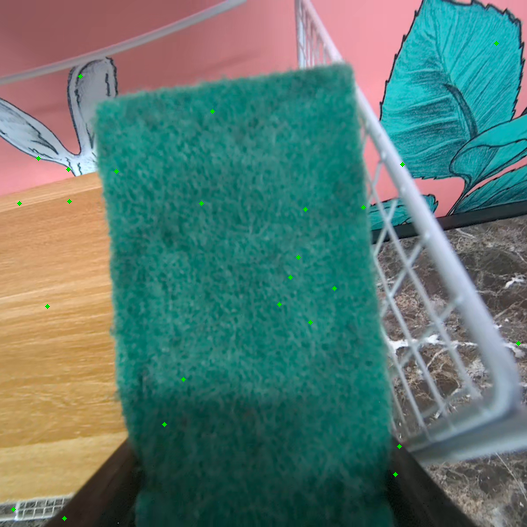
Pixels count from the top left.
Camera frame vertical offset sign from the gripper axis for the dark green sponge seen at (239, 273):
up
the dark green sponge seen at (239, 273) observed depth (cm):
6.9
